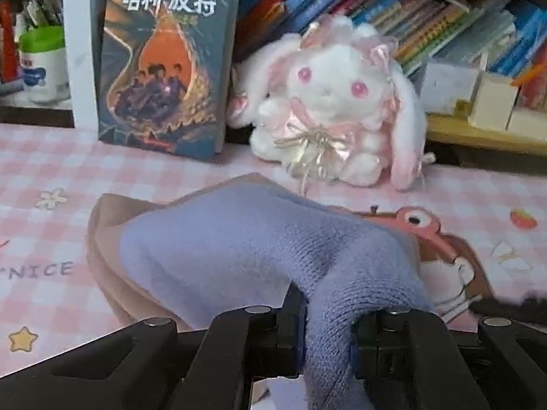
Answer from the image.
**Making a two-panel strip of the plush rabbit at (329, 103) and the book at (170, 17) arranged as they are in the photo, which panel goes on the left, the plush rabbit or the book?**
the book

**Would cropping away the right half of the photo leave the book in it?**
yes

